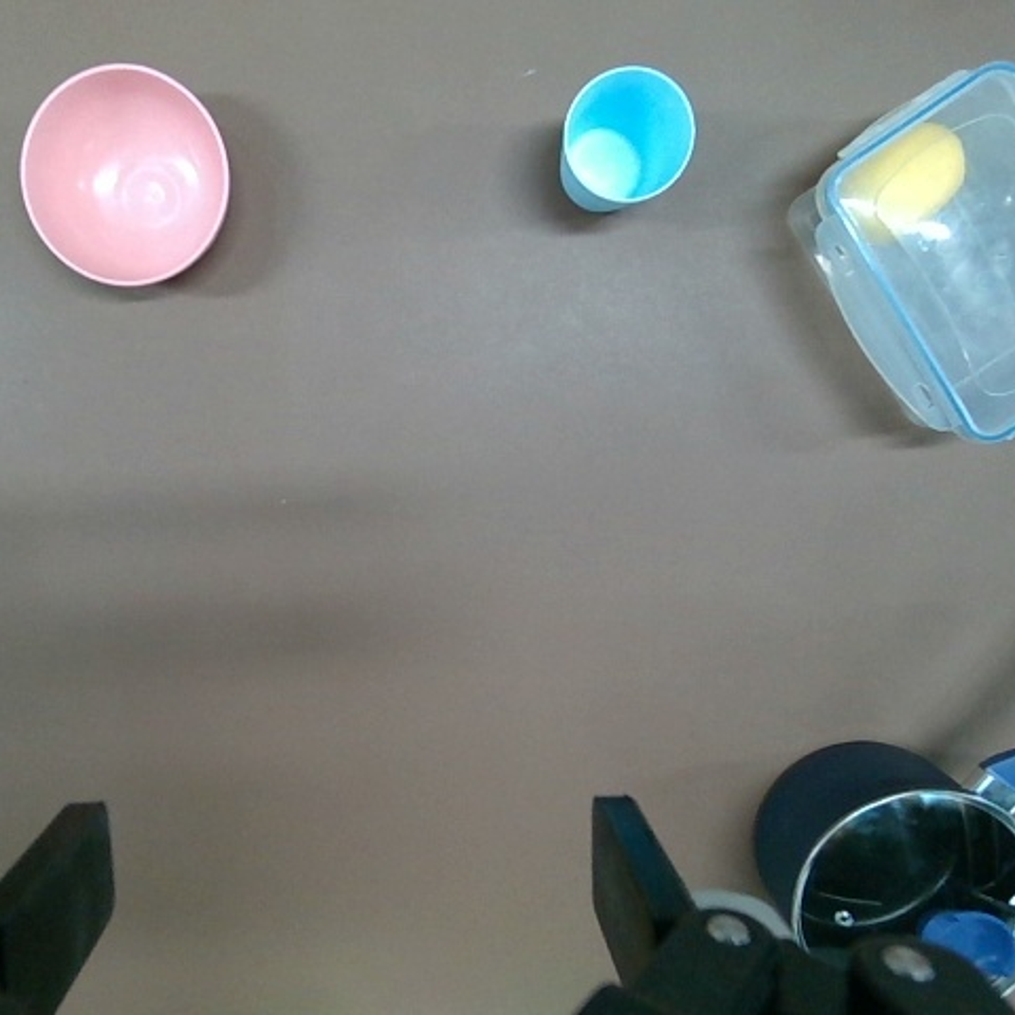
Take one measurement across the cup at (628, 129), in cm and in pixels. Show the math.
True span ≈ 8.9 cm
Edge pixels: (628, 66), (628, 204)
Span in pixels = 204 - 66 = 138 px
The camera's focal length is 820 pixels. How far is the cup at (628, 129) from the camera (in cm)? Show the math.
Depth = focal length · true span / span in pixels = 820 · 8.9 / 138 = 52.9 cm
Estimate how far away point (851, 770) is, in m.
0.580
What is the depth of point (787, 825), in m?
0.581
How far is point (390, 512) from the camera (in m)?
0.599
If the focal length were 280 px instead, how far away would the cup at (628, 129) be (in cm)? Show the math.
Depth = focal length · true span / span in pixels = 280 · 8.9 / 138 = 18.1 cm
